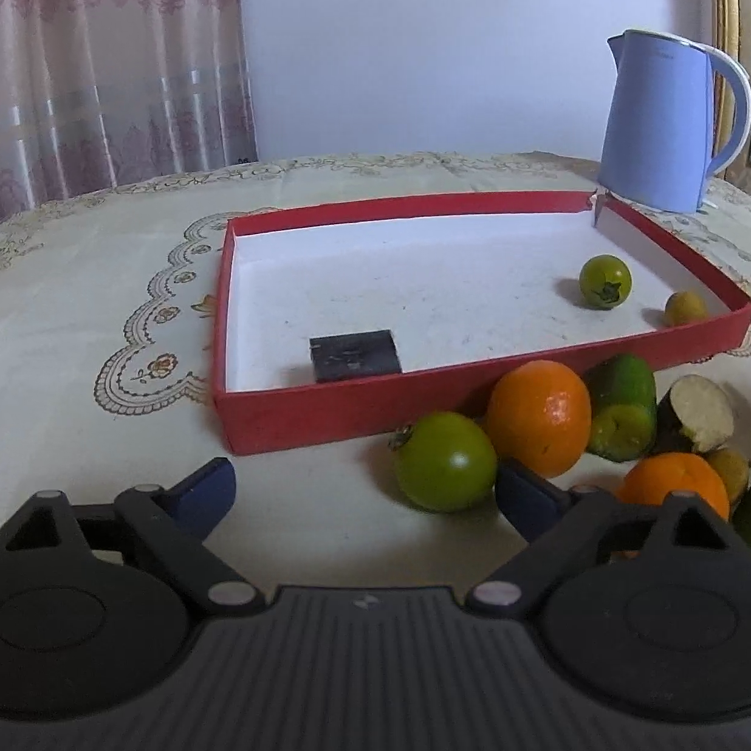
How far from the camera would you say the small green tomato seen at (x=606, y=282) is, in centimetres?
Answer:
That's 24 centimetres.
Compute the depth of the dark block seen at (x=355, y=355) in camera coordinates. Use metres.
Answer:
0.17 metres or so.
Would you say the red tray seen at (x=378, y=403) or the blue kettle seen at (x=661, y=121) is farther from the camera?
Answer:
Looks like the blue kettle.
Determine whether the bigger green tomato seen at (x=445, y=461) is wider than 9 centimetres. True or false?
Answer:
False.
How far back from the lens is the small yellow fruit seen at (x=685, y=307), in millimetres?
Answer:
219 millimetres from the camera.
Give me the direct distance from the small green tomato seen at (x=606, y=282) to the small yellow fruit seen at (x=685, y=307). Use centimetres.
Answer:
Somewhere around 5 centimetres.
